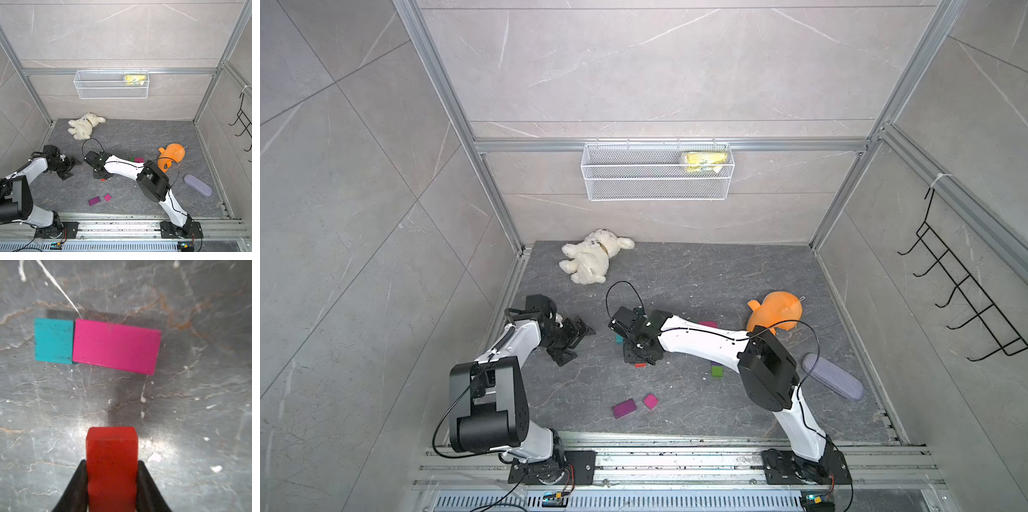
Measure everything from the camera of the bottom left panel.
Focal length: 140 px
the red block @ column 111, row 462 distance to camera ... 8 cm.
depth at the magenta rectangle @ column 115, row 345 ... 10 cm.
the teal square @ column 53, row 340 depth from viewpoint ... 11 cm.
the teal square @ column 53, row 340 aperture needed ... 3 cm.
